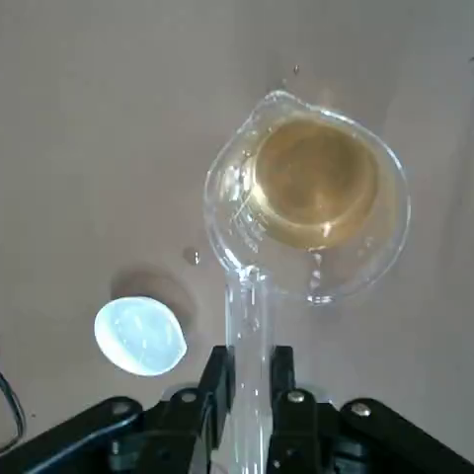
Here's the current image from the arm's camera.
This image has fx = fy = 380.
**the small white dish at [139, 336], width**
roughly 66 millimetres

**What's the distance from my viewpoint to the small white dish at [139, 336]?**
roughly 278 millimetres

